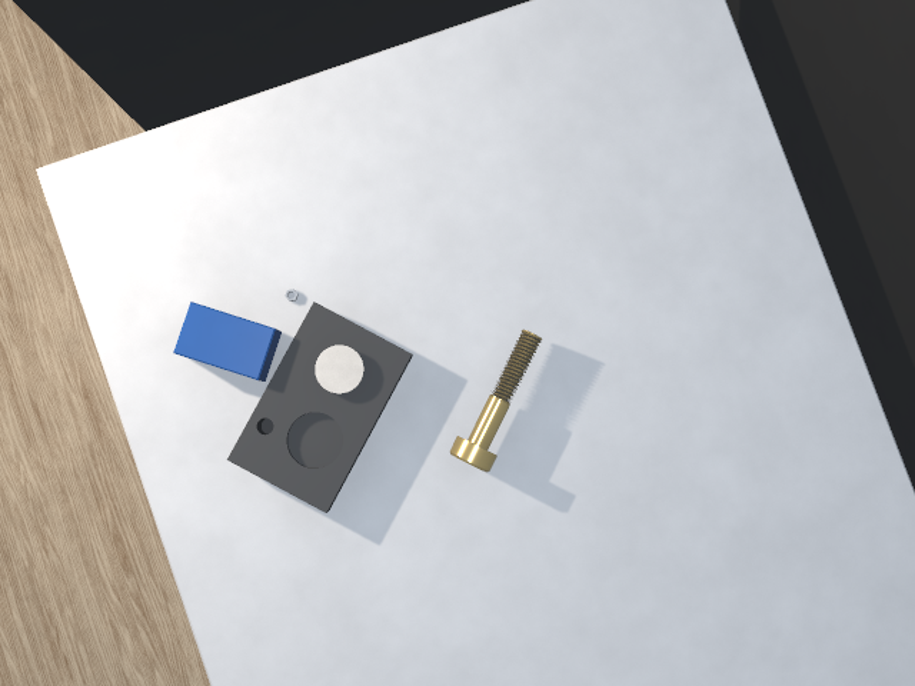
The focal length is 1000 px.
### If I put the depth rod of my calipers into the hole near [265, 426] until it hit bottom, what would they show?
about 0.023 metres

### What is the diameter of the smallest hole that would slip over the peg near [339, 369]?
about 0.041 metres

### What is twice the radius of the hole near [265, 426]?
about 0.014 metres

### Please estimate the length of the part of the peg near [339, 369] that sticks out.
about 0.009 metres

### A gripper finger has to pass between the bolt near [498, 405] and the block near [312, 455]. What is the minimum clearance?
about 0.066 metres

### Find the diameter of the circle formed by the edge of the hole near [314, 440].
about 0.047 metres

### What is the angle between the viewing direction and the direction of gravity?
about 4 deg

